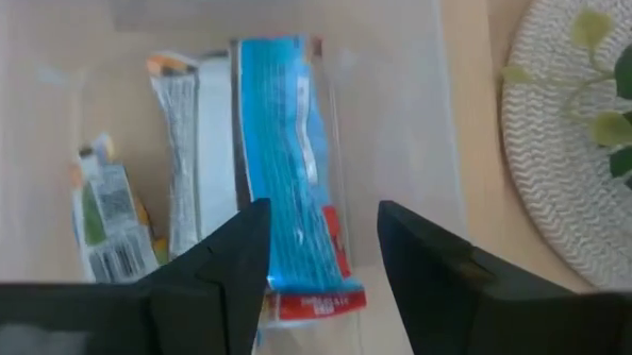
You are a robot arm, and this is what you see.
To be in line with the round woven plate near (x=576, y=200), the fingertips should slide 12.2 centimeters to the right.
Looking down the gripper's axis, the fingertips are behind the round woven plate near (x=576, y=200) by 4.9 centimeters.
